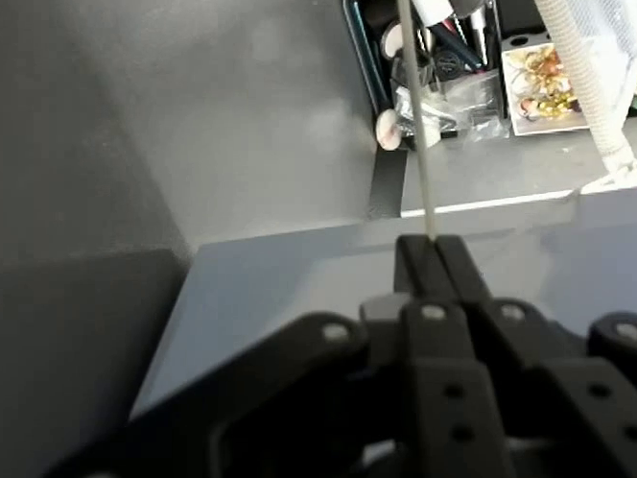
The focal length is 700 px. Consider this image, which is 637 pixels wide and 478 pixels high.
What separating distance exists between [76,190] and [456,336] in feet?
0.714

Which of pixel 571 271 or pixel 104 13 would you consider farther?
pixel 104 13

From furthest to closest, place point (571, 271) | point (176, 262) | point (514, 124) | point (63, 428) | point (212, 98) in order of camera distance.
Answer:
point (514, 124) → point (212, 98) → point (176, 262) → point (63, 428) → point (571, 271)

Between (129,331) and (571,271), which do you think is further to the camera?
(129,331)

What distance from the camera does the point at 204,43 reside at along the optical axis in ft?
1.387

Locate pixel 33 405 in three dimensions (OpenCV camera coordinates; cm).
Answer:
(-10.6, 6.2, 26.1)

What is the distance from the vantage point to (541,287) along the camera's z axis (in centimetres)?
24.3

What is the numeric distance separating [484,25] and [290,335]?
2.212 feet

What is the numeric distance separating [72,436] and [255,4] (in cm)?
34.5

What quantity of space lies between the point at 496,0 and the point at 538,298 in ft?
1.807

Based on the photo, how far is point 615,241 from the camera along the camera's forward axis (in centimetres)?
24.8

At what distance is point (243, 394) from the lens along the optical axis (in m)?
0.104

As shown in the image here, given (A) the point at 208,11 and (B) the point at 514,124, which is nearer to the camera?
(A) the point at 208,11

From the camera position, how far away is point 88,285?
0.979 feet

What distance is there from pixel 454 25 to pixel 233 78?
354mm

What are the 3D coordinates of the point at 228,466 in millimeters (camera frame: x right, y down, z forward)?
(-12, 31, 97)

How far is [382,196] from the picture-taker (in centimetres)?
80.7

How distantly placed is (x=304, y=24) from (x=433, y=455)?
1.924ft

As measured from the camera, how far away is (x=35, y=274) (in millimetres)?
267

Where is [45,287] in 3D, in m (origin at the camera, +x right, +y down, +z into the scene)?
(-0.106, 0.019, 0.273)

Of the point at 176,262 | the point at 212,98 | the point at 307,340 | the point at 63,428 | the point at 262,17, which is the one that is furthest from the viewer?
the point at 262,17

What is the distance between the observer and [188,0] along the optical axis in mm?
408

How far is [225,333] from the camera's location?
293 mm
